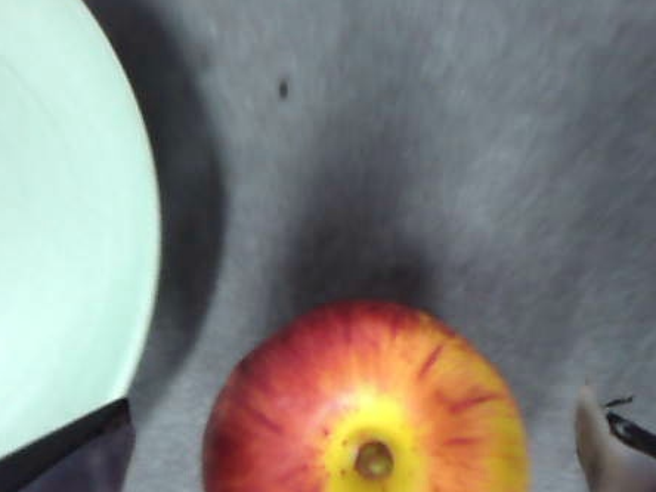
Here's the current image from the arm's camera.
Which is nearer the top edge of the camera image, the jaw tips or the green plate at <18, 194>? The green plate at <18, 194> is closer to the top edge than the jaw tips.
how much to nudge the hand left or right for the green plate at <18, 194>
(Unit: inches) Maybe 3.9 inches left.
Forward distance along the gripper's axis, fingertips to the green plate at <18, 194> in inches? Around 2.9 inches to go.
